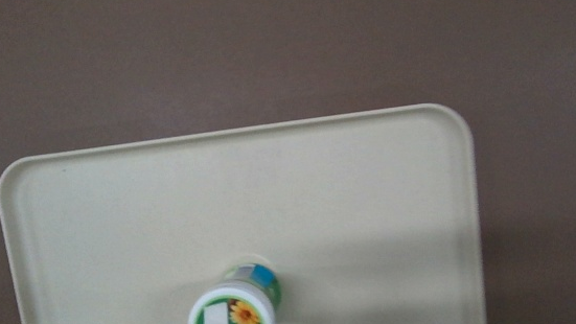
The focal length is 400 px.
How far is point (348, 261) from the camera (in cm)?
32.9
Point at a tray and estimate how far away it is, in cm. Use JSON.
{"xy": [377, 210], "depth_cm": 32.3}
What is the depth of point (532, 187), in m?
0.318
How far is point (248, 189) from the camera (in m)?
0.326
